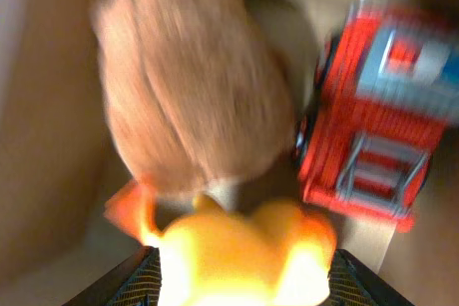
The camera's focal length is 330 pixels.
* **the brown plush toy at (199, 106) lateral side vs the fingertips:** Left.
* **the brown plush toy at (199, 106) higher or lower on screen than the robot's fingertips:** Higher.
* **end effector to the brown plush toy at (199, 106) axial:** 4 cm.
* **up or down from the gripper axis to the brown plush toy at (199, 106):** Up.
